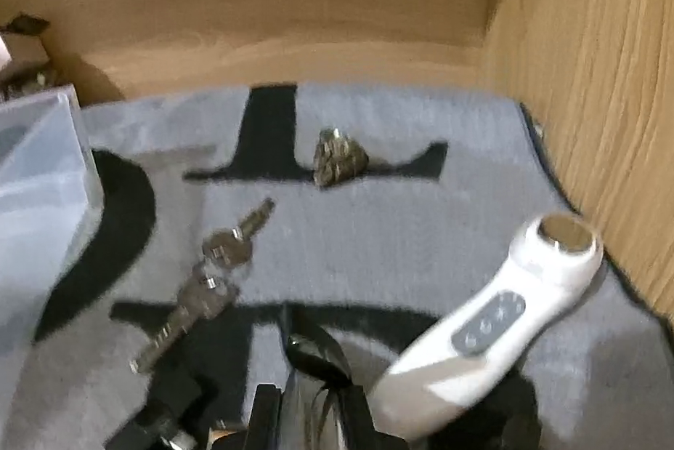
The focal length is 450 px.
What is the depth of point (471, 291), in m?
0.200
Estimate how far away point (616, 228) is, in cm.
19.8
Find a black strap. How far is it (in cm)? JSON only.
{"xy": [317, 363], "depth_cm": 12.2}
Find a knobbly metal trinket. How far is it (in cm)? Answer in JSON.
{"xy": [339, 157], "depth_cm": 25.2}
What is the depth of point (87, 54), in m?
0.367
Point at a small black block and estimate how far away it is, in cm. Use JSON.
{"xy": [157, 428], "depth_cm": 15.4}
